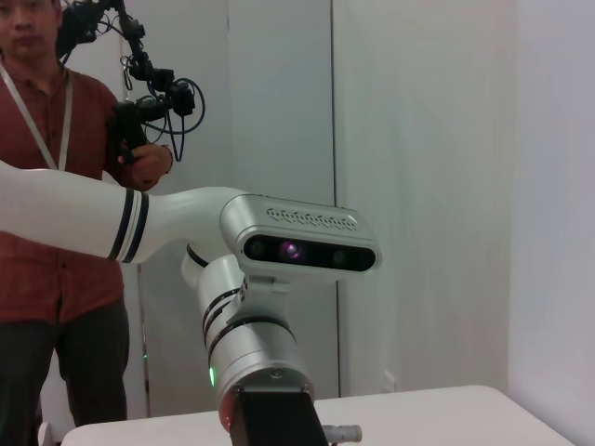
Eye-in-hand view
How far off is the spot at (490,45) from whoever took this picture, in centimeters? roughly 106.9 cm
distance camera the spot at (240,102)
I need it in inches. roughly 76.7 in
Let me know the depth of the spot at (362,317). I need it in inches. roughly 70.1 in
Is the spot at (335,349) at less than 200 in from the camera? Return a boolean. true
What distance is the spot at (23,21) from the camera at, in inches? roughly 43.1 in
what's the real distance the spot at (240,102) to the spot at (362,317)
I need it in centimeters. roughly 83.9 cm
